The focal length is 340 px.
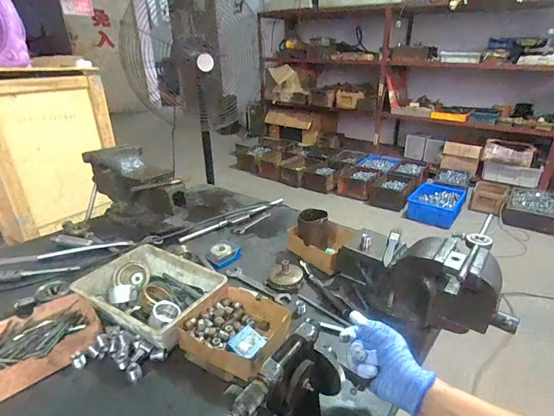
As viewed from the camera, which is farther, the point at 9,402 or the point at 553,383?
the point at 553,383

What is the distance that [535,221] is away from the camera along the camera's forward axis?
2205 mm

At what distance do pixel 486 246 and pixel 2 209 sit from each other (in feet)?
7.625

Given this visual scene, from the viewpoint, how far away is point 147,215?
3.430 ft

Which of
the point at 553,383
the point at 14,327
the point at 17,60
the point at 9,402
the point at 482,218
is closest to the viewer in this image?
the point at 9,402

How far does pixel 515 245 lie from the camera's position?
1956mm

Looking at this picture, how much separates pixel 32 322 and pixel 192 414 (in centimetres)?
35.0

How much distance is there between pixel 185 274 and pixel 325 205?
7.411 feet

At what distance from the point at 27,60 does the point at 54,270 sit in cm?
146.0

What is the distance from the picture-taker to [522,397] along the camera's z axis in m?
1.278

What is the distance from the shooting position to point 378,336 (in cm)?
44.5

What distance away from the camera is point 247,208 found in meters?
1.083

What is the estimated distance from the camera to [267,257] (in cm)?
90.0

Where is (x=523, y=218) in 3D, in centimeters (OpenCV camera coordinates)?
(169.5, 7.4, 222.5)

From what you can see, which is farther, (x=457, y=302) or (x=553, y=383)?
(x=553, y=383)

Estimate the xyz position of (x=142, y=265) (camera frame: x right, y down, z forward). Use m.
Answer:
(-0.282, 0.122, 0.750)

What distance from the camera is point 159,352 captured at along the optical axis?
58.9 cm

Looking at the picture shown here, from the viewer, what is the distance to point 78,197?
6.888 ft

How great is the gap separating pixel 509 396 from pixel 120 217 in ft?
5.154

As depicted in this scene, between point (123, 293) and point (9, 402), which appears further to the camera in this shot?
point (123, 293)

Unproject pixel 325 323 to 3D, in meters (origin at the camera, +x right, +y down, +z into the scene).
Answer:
(0.094, 0.222, 0.653)

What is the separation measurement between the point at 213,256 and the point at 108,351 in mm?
296

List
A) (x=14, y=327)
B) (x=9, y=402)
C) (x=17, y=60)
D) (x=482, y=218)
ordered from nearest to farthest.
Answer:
(x=9, y=402) → (x=14, y=327) → (x=17, y=60) → (x=482, y=218)
